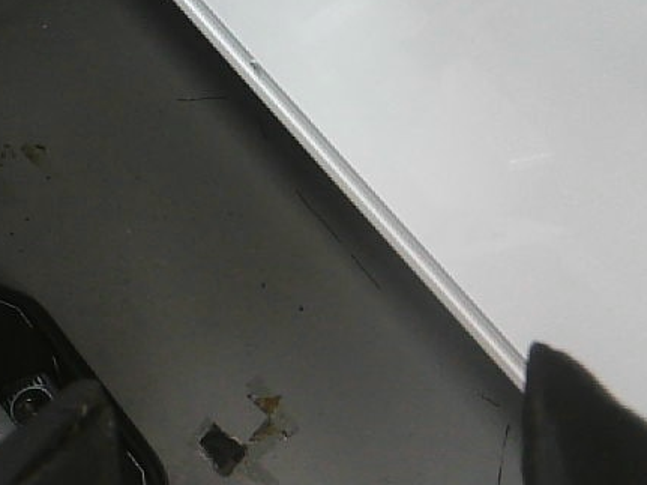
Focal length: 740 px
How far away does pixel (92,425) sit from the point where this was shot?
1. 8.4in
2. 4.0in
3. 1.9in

2. 4.0in

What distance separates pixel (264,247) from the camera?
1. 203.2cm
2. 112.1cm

2. 112.1cm

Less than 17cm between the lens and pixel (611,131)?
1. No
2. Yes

1. No

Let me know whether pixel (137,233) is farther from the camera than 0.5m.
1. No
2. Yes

2. Yes

